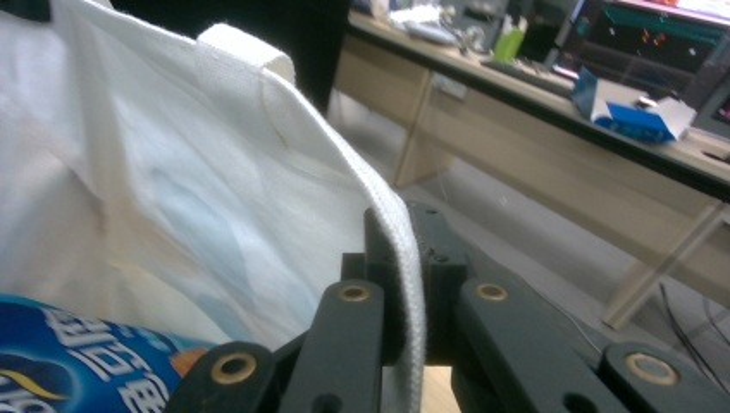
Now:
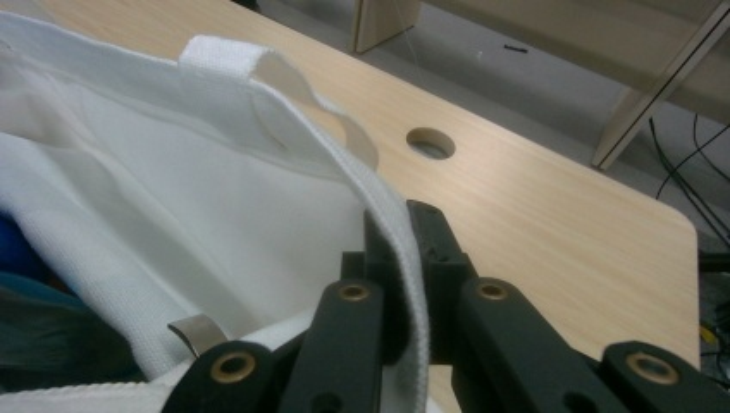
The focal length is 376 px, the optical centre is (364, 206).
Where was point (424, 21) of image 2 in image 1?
[457, 167]
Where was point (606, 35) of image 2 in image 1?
[613, 211]
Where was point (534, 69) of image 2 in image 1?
[552, 220]
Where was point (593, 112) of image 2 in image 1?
[606, 269]
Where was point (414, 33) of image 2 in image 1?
[447, 175]
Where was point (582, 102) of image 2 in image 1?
[596, 257]
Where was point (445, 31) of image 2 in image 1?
[474, 175]
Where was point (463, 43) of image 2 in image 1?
[490, 188]
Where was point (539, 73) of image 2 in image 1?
[557, 224]
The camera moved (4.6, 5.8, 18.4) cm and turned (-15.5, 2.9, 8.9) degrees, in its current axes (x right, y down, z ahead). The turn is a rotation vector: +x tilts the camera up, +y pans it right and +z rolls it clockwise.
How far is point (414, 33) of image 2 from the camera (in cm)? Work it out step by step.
Match in image 1: (447, 175)
Lens distortion: small
With the camera's turn undone = (447, 175) rotated by (15.5, -2.9, -8.9) degrees = (418, 57)
Shift in y = 57 - 33 = 24 px
Pixels from centre = 57 - 206 = -149 px
Depth = (focal length · move down - pixels from centre · move ahead) / shift = (376 · 5.8 - (-149) · 18.4) / 24 = (2180.8 - (-2741.6)) / 24 = 4922.4 / 24 = 205.1 cm
